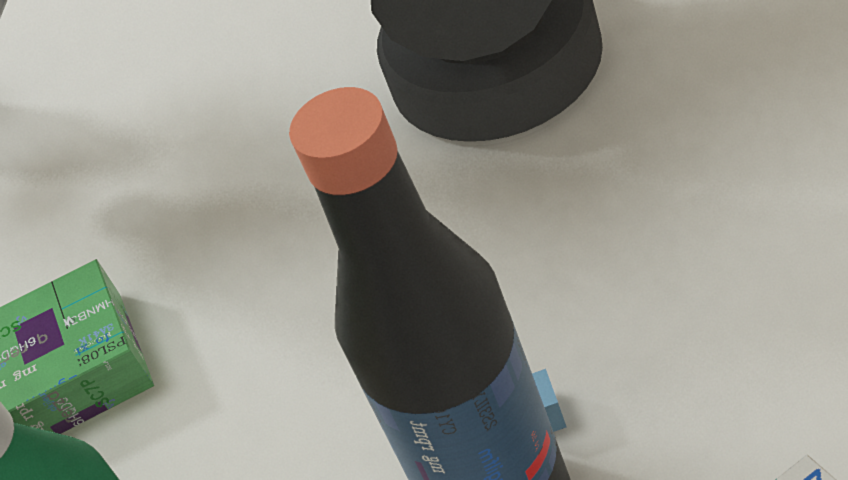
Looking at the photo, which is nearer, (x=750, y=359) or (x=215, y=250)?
(x=750, y=359)

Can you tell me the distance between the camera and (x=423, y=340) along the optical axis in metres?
0.521

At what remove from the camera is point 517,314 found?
71.1 centimetres

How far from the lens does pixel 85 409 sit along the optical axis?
73.3cm

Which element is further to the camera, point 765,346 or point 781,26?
point 781,26

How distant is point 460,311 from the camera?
523mm

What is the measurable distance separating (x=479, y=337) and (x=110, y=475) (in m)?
0.139

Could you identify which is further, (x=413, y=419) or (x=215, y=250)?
(x=215, y=250)

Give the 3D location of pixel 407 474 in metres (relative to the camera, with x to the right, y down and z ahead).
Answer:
(-0.006, 0.090, 0.596)

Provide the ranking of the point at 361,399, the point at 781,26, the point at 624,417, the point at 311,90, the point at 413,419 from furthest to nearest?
the point at 311,90 → the point at 781,26 → the point at 361,399 → the point at 624,417 → the point at 413,419

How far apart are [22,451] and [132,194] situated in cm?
33.2

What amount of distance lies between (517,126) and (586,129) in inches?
1.35

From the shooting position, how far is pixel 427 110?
782mm

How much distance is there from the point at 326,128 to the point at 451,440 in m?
0.137

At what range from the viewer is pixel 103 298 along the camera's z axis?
2.449ft

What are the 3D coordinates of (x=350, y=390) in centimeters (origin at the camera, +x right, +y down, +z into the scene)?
(-3.3, 6.8, 70.9)

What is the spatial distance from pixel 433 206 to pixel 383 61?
0.277 ft

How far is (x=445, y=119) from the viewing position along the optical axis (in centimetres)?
78.0

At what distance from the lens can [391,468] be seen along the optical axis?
0.675 m

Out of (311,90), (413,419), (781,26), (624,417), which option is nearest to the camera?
(413,419)

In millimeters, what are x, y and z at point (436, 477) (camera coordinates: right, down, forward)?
(5, 88, 577)

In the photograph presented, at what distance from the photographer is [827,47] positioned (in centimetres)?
76.9

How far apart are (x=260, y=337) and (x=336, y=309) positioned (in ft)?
0.691
